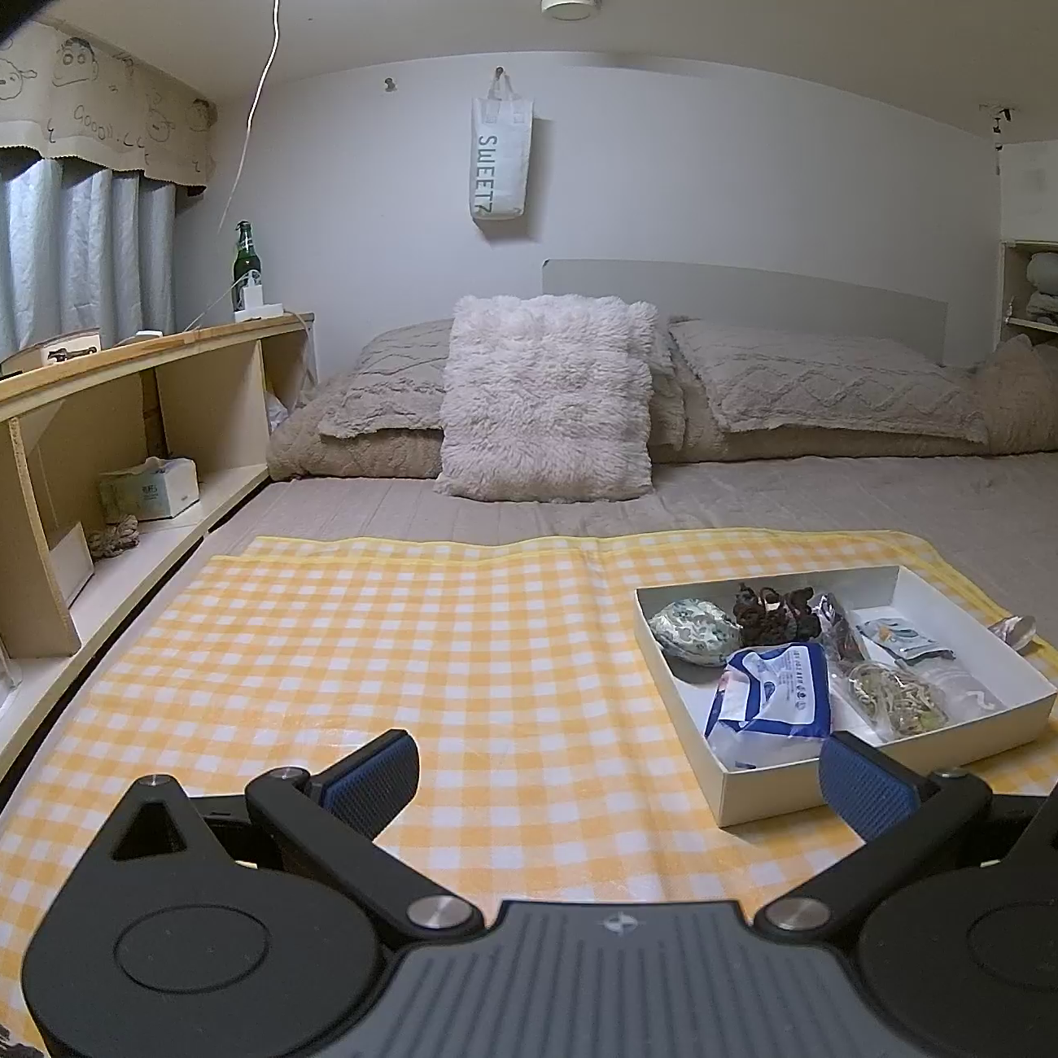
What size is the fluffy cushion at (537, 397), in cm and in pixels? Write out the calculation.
Actual size: about 34.7 cm
Edge pixels: (444, 395), (649, 401)
Size in pixels = sqrt((649 - 444)^2 + (401 - 395)^2) = 205 px
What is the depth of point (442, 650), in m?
0.57
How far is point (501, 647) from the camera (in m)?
0.59
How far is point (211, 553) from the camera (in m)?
0.71
